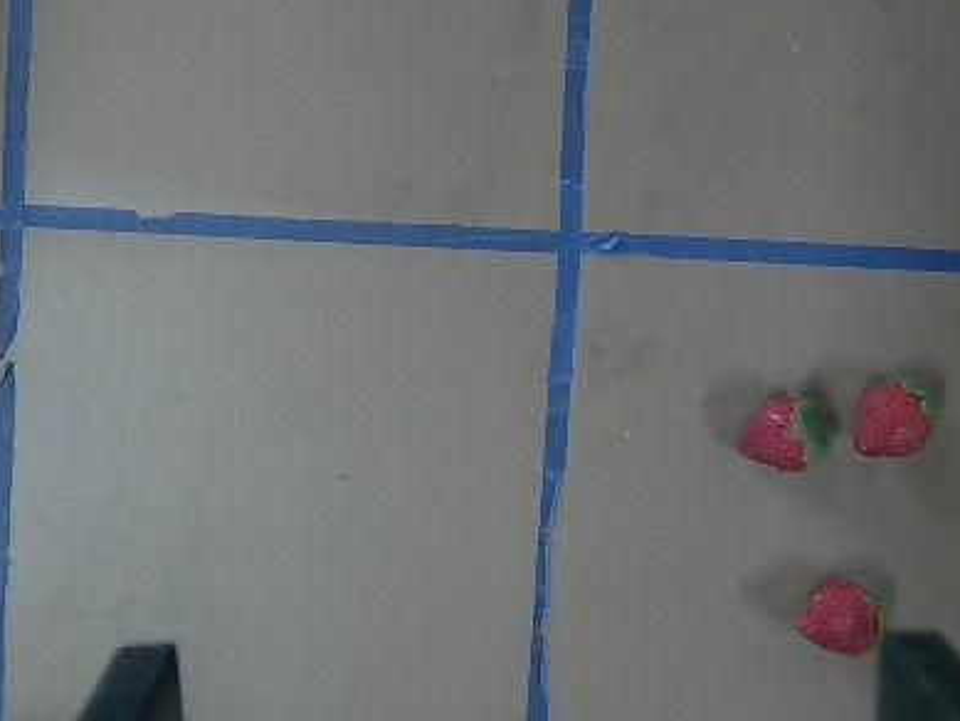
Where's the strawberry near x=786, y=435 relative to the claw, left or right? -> right
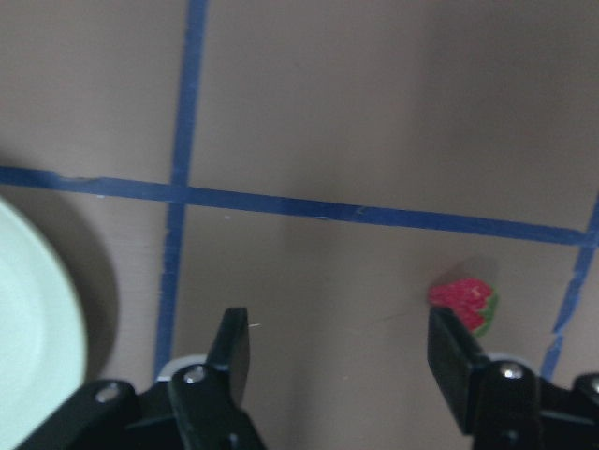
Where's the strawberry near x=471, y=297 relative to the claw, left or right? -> right
